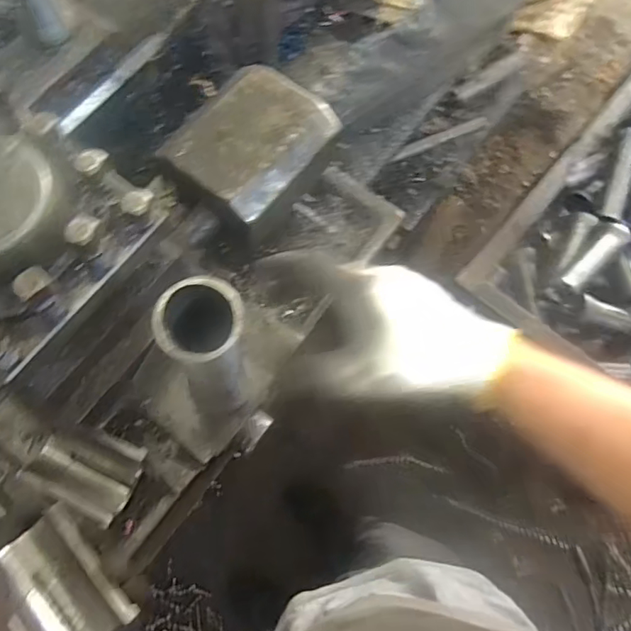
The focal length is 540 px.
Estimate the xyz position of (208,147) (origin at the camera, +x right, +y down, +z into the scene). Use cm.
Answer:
(-9.7, -14.8, 46.8)

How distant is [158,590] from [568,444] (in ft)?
3.665

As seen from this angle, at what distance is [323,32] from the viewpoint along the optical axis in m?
0.656

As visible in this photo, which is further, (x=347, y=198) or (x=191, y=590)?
(x=191, y=590)

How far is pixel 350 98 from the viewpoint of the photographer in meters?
0.676

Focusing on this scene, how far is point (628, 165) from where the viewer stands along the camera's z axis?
3.532 feet

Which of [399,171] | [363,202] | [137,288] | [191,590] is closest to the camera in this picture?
[137,288]

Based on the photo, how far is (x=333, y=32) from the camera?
0.660 meters

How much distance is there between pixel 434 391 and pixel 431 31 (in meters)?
0.571

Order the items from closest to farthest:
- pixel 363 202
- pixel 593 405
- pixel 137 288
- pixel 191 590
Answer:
pixel 593 405
pixel 137 288
pixel 363 202
pixel 191 590

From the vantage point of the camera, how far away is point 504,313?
0.877m

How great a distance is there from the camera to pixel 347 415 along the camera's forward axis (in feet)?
4.586

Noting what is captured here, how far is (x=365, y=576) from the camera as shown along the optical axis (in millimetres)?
603

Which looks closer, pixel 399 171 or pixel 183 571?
pixel 399 171

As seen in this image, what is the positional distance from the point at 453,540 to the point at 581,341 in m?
0.600

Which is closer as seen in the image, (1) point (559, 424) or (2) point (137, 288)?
(1) point (559, 424)

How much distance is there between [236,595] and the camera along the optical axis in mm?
1240

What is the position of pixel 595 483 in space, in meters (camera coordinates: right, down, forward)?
(0.164, 0.100, 0.352)

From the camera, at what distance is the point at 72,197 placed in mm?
339

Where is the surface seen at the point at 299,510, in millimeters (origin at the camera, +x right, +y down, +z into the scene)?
(-47, 477, 1344)

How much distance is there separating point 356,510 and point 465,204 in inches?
34.18

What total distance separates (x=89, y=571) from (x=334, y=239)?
14.42 inches

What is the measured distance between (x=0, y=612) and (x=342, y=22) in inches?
26.47
